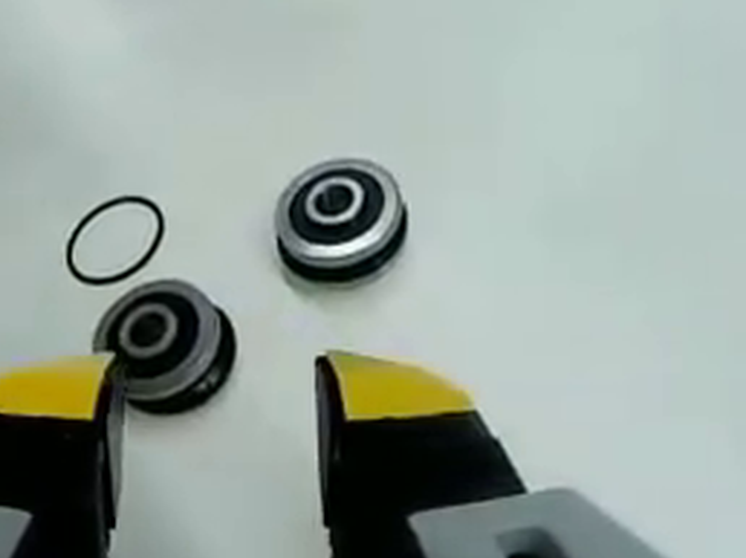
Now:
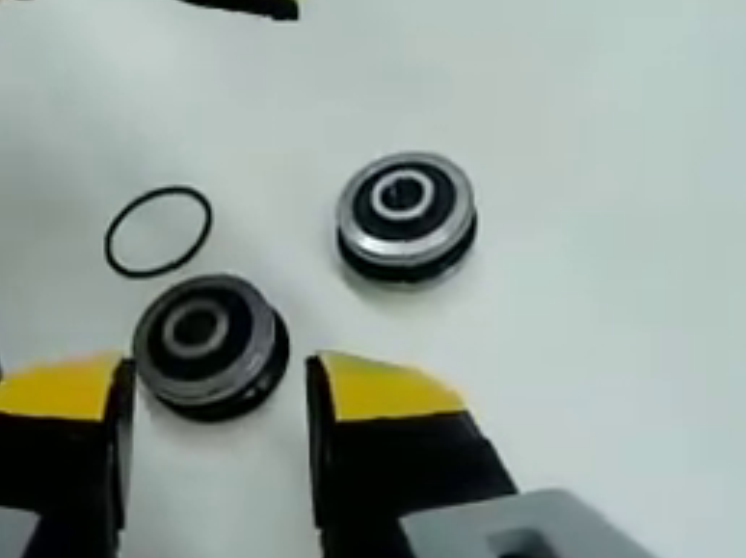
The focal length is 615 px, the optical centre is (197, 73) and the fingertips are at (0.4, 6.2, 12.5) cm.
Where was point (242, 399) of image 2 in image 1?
[192, 394]
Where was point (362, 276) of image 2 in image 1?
[301, 277]
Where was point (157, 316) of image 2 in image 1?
[114, 319]
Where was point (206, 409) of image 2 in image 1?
[160, 403]
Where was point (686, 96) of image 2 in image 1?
[618, 91]
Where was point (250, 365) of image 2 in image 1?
[198, 363]
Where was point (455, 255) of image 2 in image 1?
[386, 255]
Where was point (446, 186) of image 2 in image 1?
[375, 190]
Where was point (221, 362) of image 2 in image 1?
[171, 361]
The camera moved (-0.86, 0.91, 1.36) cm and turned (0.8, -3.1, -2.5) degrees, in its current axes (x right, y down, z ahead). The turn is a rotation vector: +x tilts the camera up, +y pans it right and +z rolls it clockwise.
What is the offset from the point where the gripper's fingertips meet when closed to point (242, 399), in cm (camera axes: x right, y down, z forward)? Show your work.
Same point in image 1: (192, 394)
Lens distortion: too large to triangulate
Depth ≈ 14.6 cm
Right of the camera ≈ 1.2 cm
Down from the camera ≈ 8.6 cm
From the fingertips = (right, down, depth) − fingertips = (1.2, 8.6, 14.6) − (0.4, 6.2, 12.5) = (0.8, 2.4, 2.1) cm
Between the fingers? no
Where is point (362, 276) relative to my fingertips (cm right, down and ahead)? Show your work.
Same point in image 1: (301, 277)
Lens distortion: too large to triangulate
Depth ≈ 16.9 cm
Right of the camera ≈ 4.9 cm
Down from the camera ≈ 5.9 cm
From the fingertips = (right, down, depth) − fingertips = (4.9, 5.9, 16.9) − (0.4, 6.2, 12.5) = (4.5, -0.3, 4.4) cm
Between the fingers? no
